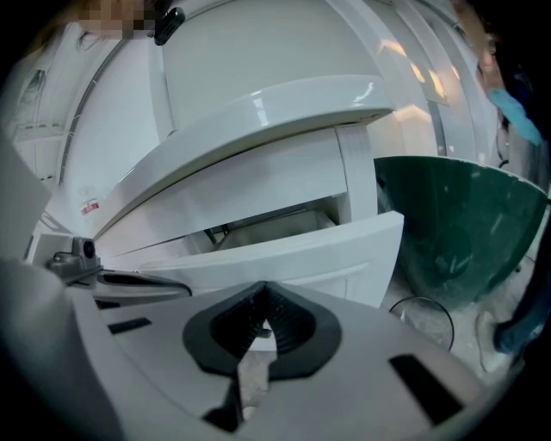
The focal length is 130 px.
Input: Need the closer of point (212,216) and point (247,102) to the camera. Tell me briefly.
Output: Looking at point (212,216) and point (247,102), the camera sits closer to point (247,102).
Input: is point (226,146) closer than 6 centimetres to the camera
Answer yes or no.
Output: no
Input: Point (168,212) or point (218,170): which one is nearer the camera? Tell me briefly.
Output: Between point (168,212) and point (218,170), the lens is nearest to point (218,170).
